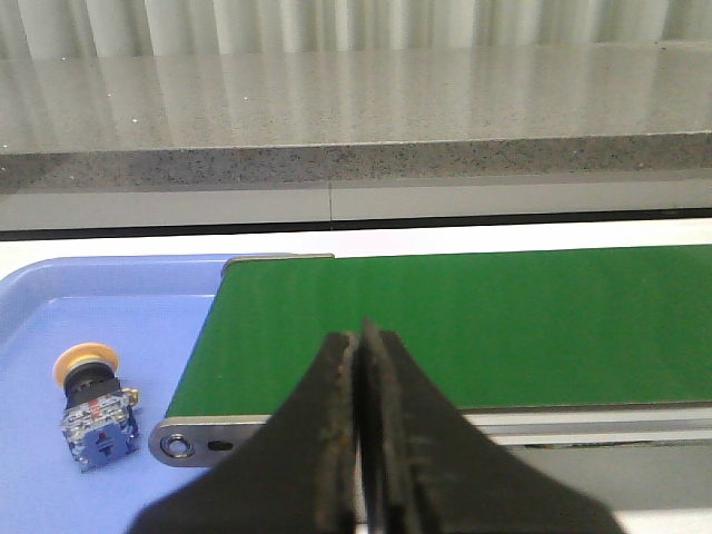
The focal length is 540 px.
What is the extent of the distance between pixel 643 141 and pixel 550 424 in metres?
0.400

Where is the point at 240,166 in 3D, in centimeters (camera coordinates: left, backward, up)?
(11.7, -55.2, 7.7)

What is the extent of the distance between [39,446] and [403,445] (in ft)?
1.131

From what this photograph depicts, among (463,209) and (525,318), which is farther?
(463,209)

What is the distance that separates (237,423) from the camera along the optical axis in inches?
10.02

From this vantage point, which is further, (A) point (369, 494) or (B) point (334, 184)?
(B) point (334, 184)

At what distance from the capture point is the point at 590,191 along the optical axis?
0.574 m

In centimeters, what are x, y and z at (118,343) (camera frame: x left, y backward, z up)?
(18.3, -42.1, -7.7)

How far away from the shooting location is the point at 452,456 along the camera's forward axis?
7.0 centimetres

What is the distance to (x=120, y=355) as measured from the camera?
40.8 centimetres

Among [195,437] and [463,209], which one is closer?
[195,437]

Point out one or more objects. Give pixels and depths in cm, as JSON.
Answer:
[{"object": "green conveyor belt", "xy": [468, 323], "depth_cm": 31.5}, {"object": "button", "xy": [92, 403], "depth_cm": 32.1}, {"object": "blue tray", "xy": [135, 299], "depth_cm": 47.0}]

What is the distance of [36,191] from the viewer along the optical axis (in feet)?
1.854

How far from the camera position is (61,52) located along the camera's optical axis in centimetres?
101.3

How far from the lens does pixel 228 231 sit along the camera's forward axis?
0.595m

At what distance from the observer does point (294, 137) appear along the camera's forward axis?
567mm

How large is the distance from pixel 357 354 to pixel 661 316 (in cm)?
26.0

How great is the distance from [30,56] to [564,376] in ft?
3.593
